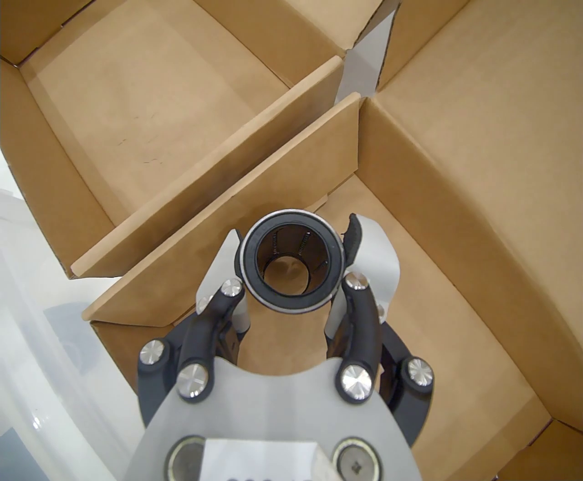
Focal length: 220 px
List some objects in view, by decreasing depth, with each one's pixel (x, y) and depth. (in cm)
1. brown cardboard box: [123, 120]; 19.9 cm
2. brown cardboard box: [467, 152]; 10.8 cm

